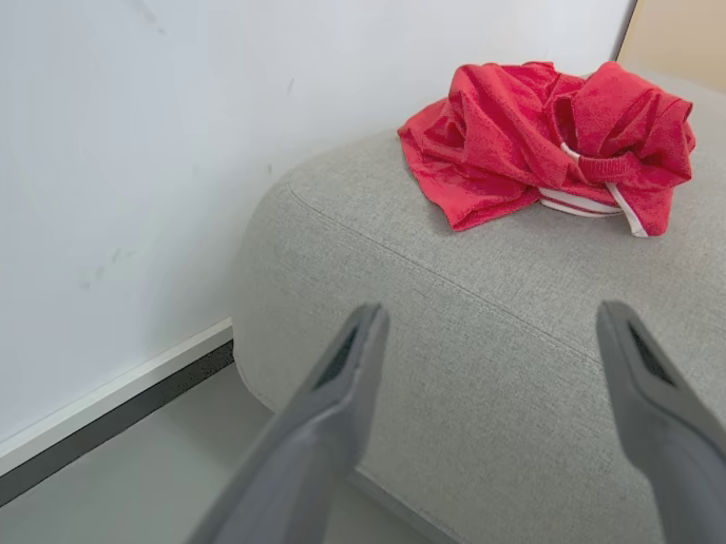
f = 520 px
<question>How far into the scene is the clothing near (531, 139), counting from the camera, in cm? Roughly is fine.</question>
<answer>38 cm</answer>
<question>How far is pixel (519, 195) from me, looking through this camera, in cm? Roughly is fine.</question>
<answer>41 cm</answer>
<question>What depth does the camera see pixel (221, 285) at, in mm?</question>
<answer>662 mm</answer>
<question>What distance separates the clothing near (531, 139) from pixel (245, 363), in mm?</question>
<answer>347 mm</answer>
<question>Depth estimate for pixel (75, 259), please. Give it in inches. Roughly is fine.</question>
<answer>20 in</answer>
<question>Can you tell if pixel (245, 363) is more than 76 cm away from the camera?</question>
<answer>no</answer>
